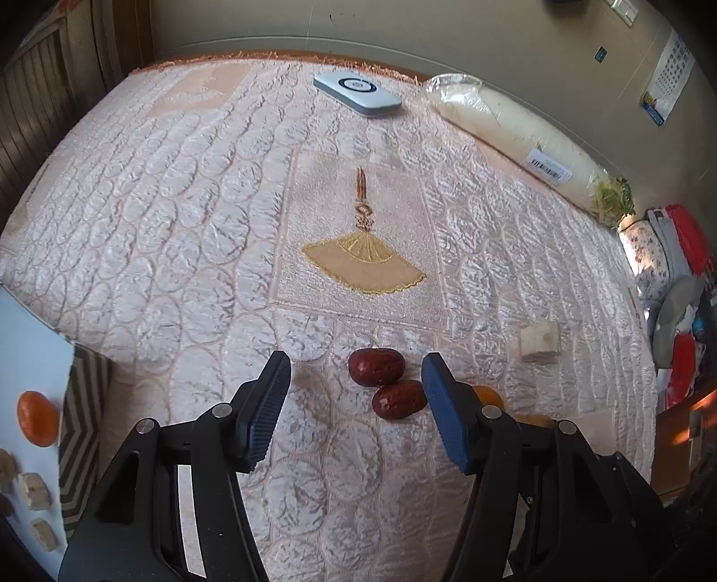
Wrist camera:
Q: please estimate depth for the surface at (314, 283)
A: 15.5 centimetres
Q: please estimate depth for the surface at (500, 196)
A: 23.0 centimetres
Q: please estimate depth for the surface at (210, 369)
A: 12.3 centimetres
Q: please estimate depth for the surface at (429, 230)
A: 19.0 centimetres
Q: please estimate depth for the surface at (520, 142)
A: 22.8 centimetres
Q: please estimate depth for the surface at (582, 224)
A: 25.7 centimetres
